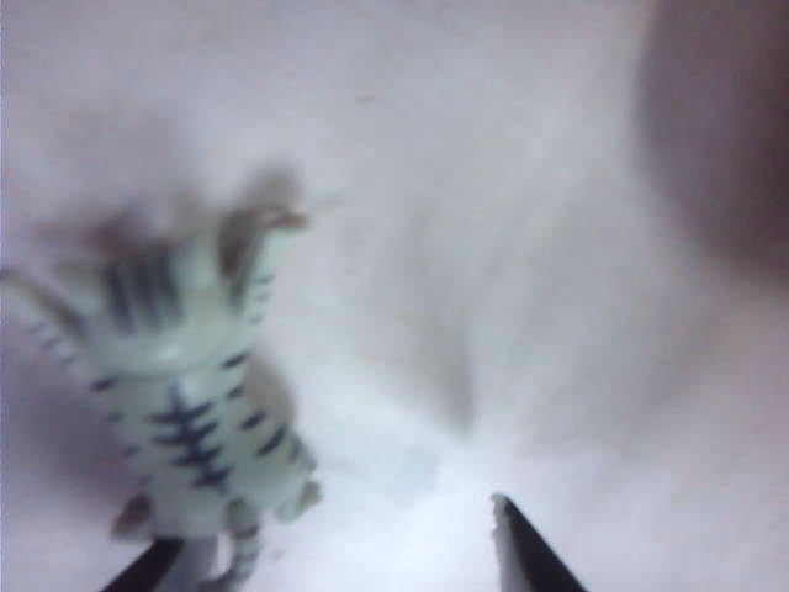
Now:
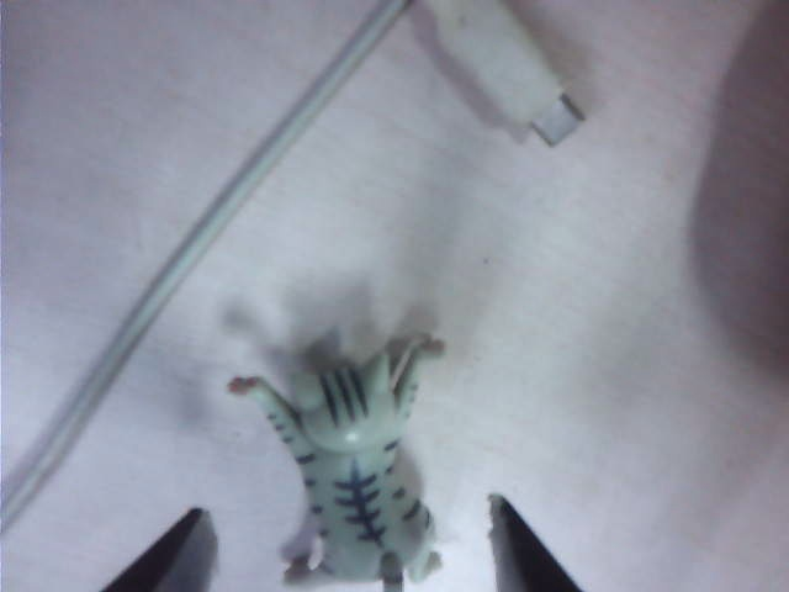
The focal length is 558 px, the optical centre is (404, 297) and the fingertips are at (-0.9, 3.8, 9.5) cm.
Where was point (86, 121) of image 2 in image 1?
out of view
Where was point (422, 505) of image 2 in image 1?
[289, 431]
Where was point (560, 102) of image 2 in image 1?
out of view
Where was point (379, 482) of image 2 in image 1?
[217, 411]
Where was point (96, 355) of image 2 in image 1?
out of view
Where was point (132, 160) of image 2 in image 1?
out of view
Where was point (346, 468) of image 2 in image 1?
[163, 395]
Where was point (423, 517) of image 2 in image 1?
[287, 449]
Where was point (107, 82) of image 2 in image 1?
out of view
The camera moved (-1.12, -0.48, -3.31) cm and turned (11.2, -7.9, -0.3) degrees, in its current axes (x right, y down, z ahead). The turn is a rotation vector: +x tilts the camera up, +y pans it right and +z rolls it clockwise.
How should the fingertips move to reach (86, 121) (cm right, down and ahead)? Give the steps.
In image 1: out of view, so can't triangulate
Depth ≈ 10.5 cm
Right of the camera = (x - centre x) * depth / focal length = (86 - 404) * 10.5 / 558 = -6.0 cm
Down from the camera = (y - centre y) * depth / focal length = (121 - 297) * 10.5 / 558 = -3.3 cm
Offset = (right, down, depth) - fingertips = (-6.0, -3.3, 10.5) - (-0.9, 3.8, 9.5) = (-5.1, -7.1, 1.0) cm
Between the fingers? no
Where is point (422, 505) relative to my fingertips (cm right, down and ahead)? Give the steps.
In image 1: (289, 431)
Lens distortion: small
Without the rotation = (289, 431) rotated by (-11.2, 7.9, 0.3) degrees = (362, 549)
Parallax in x = 362 - 422 = -60 px
Pixels from centre = 362 - 404 = -42 px
Depth = (focal length * move right - pixels from centre * move ahead) / parallax = (558 * (-1.12) - (-42) * (-3.31)) / (-60) = (-624.96 - 139.02) / (-60) = -763.98 / (-60) = 12.7 cm
Right of the camera = (x - centre x) * depth / focal length = (422 - 404) * 12.7 / 558 = 0.4 cm
Down from the camera = (y - centre y) * depth / focal length = (505 - 297) * 12.7 / 558 = 4.7 cm
Offset = (right, down, depth) - fingertips = (0.4, 4.7, 12.7) - (-0.9, 3.8, 9.5) = (1.3, 0.9, 3.2) cm
Between the fingers? no
